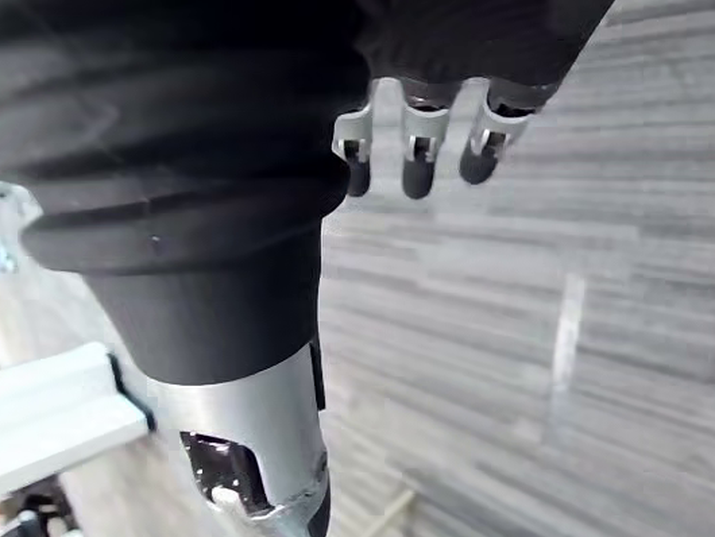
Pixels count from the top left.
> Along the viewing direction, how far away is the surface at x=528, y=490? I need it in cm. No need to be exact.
It's about 70 centimeters away.
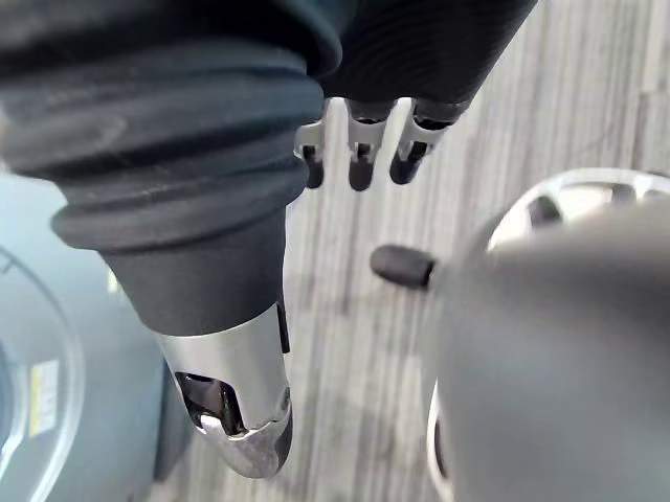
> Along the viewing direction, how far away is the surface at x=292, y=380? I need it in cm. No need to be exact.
It's about 60 centimeters away.
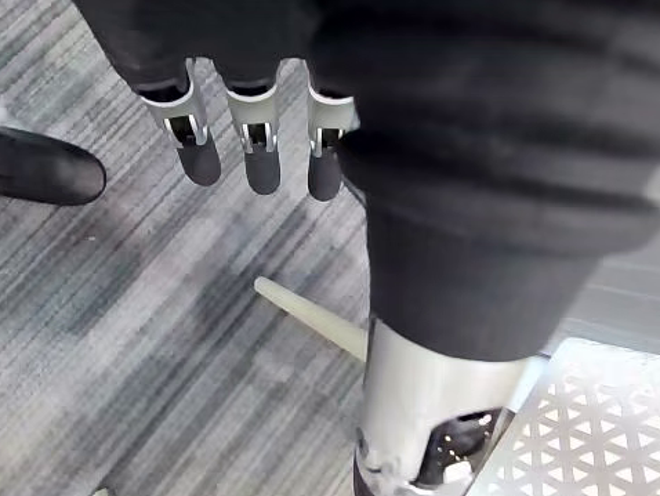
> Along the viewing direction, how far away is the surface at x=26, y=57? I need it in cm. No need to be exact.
It's about 43 centimeters away.
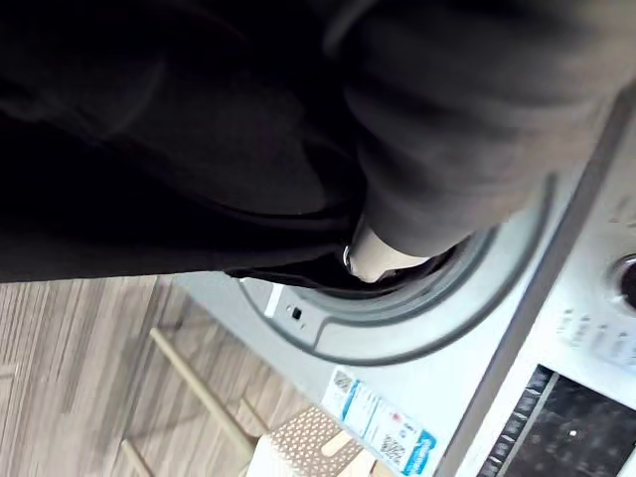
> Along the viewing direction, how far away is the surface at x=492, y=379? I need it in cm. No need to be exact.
It's about 25 centimeters away.
